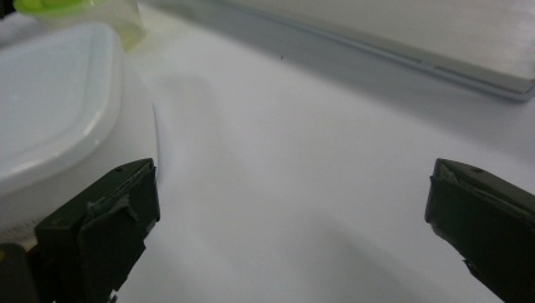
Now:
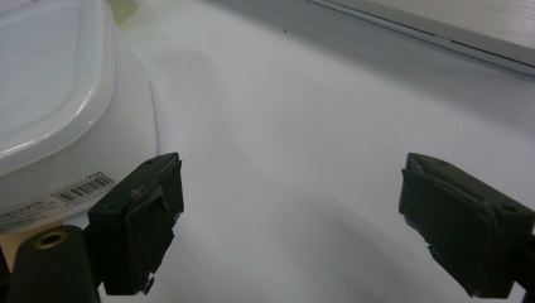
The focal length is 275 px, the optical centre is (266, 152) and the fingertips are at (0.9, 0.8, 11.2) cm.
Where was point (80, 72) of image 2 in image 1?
[89, 96]
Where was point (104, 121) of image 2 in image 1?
[110, 141]
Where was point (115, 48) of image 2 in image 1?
[122, 74]
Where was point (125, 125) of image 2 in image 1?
[130, 146]
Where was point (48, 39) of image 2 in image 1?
[61, 66]
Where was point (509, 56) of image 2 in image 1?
[491, 81]
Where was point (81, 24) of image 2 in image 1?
[92, 52]
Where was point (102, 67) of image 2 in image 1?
[110, 92]
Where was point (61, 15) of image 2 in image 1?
[74, 44]
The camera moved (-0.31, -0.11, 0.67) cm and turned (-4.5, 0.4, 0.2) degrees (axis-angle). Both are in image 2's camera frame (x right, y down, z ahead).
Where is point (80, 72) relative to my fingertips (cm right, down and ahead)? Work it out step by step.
Match in image 1: (89, 96)
Lens distortion: small
With the camera's turn undone = (89, 96) rotated by (4.5, -0.4, -0.2) degrees = (83, 73)
Parallax in x = 83 − 80 = 3 px, too small to triangulate
Depth ≈ 11.9 cm
Right of the camera ≈ -8.2 cm
Down from the camera ≈ -3.5 cm
From the fingertips = (right, down, depth) − fingertips = (-8.2, -3.5, 11.9) − (0.9, 0.8, 11.2) = (-9.1, -4.3, 0.7) cm
If I closed now, would that point be between the fingertips? no
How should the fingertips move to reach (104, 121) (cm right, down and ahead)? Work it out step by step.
Match in image 1: (110, 141)
Lens distortion: small
With the camera's turn undone = (110, 141) rotated by (4.5, -0.4, -0.2) degrees = (106, 120)
Parallax in x = 106 − 104 = 2 px, too small to triangulate
Depth ≈ 11.9 cm
Right of the camera = (x − centre x) × depth ÷ focal length = (104 − 266) × 11.9 ÷ 275 = -7.0 cm
Down from the camera = (y − centre y) × depth ÷ focal length = (121 − 152) × 11.9 ÷ 275 = -1.3 cm
From the fingertips = (right, down, depth) − fingertips = (-7.0, -1.3, 11.9) − (0.9, 0.8, 11.2) = (-7.9, -2.1, 0.7) cm
If I closed now, would that point be between the fingertips? no
